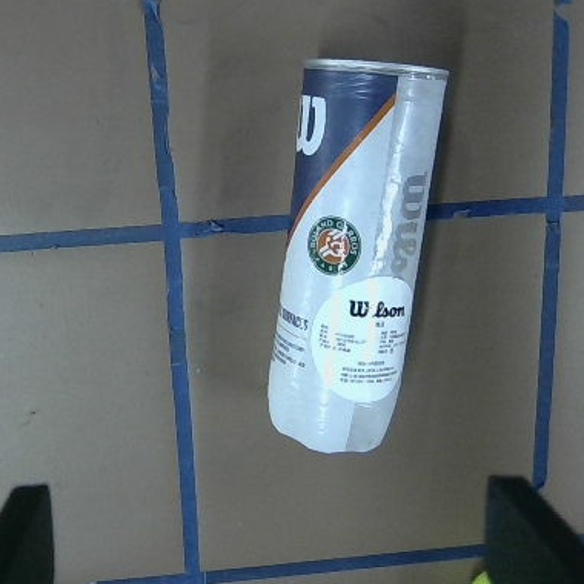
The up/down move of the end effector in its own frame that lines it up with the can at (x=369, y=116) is 0.102 m up.
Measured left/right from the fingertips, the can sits 0.066 m right.
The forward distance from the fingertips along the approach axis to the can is 0.204 m.
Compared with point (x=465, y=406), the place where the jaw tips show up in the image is lower.
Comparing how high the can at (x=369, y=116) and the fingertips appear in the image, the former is higher.
